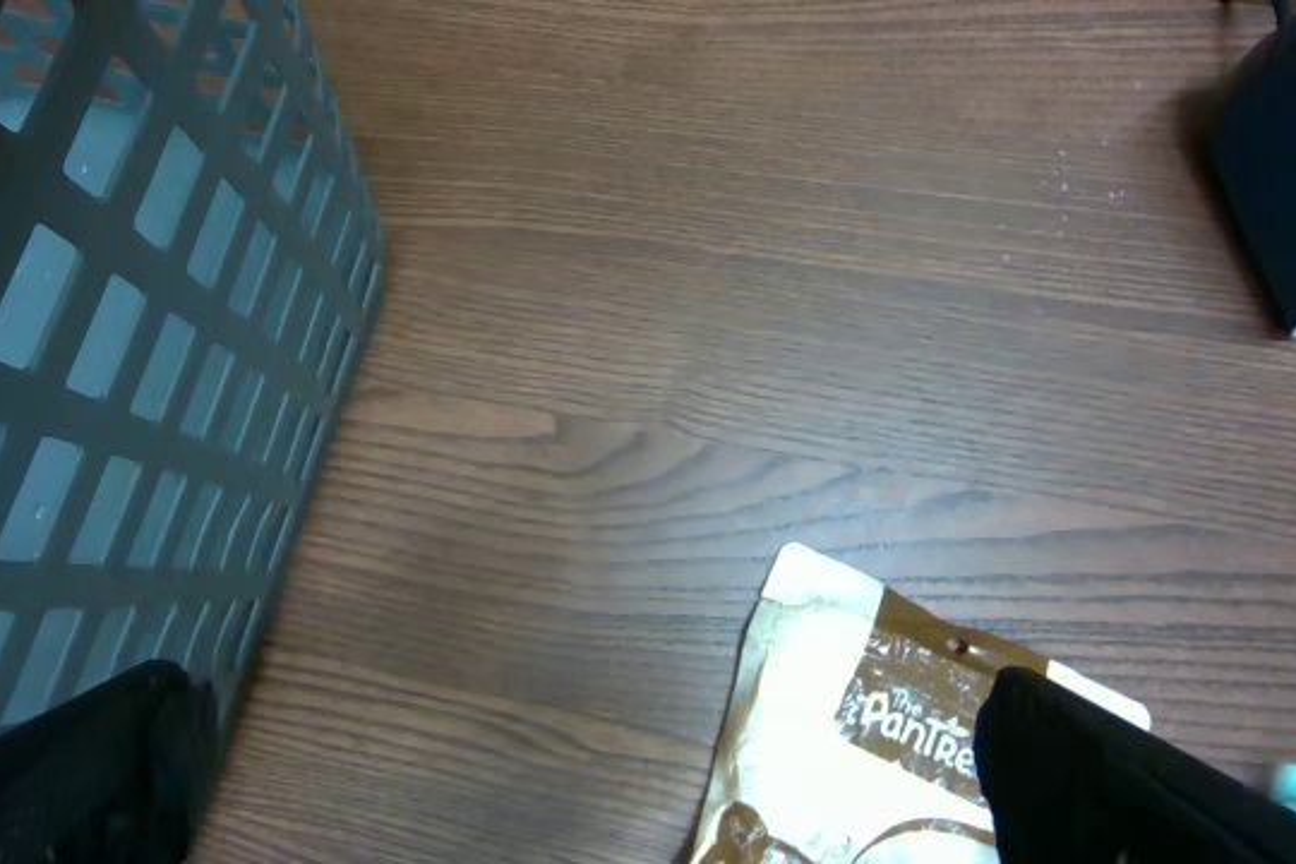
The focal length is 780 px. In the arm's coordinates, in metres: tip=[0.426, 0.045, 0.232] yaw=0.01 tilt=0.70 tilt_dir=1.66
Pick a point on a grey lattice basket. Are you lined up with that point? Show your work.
Grey lattice basket: pixel (94, 241)
Spot straight below the gripper: (605, 652)
Gap right in the image ≈ -0.103 m
Gap up in the image ≈ 0.088 m
Image right, in the arm's axes = (cos(yaw), sin(yaw)) = (cos(0.01), sin(0.01)) = (1.000, 0.010)
Image up, in the arm's axes = (-sin(yaw), cos(yaw)) = (-0.010, 1.000)
Move = gap right × image right + gap up × image up = -0.103 × (1.000, 0.010) + 0.088 × (-0.010, 1.000) = (-0.104, 0.087) m
Goal = tip + move = (0.426, 0.045) + (-0.104, 0.087) = (0.322, 0.132) m
Distance to move = √((-0.104)² + 0.087²) = 0.136 m
Lined up (within 0.02 m)? 0.136 ≥ 0.02, so no
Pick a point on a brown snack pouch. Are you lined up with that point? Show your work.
Brown snack pouch: pixel (846, 783)
Spot straight below the gripper: (605, 652)
Gap right in the image ≈ 0.095 m
Gap up in the image ≈ -0.049 m
Image right, in the arm's axes = (cos(yaw), sin(yaw)) = (cos(0.01), sin(0.01)) = (1.000, 0.010)
Image up, in the arm's axes = (-sin(yaw), cos(yaw)) = (-0.010, 1.000)
Move = gap right × image right + gap up × image up = 0.095 × (1.000, 0.010) + (-0.049) × (-0.010, 1.000) = (0.095, -0.048) m
Goal = tip + move = (0.426, 0.045) + (0.095, -0.048) = (0.521, -0.003) m
Distance to move = √(0.095² + (-0.048)²) = 0.106 m
Lined up (within 0.02 m)? 0.106 ≥ 0.02, so no
